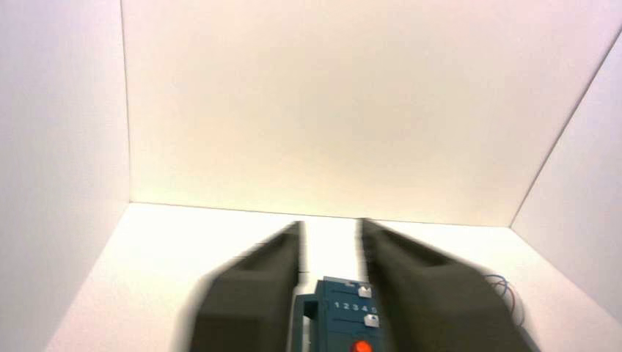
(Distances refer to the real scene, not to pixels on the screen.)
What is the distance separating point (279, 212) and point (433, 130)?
1.451ft

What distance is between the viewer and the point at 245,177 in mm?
779

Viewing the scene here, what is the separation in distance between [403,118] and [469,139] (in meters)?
0.196

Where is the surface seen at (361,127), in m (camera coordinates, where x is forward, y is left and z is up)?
(0.757, -0.123, 0.121)

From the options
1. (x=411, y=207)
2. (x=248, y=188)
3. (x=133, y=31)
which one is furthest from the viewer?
(x=411, y=207)

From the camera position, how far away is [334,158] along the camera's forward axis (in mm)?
786

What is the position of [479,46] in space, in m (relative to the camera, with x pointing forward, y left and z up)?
(0.705, -0.378, 0.296)

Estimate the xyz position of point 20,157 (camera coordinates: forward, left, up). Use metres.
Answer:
(0.361, 0.332, 0.025)

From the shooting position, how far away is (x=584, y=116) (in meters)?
0.786

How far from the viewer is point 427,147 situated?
803 mm

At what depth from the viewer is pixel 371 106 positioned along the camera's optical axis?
0.736 m

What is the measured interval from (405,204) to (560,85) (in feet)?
1.558

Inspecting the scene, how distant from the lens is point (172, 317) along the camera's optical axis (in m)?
0.514

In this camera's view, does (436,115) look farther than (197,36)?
Yes

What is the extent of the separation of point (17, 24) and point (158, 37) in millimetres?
303

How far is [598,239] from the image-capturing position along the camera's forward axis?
29.05 inches

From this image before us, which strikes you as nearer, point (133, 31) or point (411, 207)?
point (133, 31)

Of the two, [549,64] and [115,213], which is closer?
[115,213]

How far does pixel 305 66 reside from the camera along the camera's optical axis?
2.223ft

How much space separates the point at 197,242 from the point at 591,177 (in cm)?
93.5

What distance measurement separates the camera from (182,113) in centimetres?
69.0

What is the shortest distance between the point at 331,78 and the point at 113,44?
424mm

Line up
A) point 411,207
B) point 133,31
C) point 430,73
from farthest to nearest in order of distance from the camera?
point 411,207, point 430,73, point 133,31
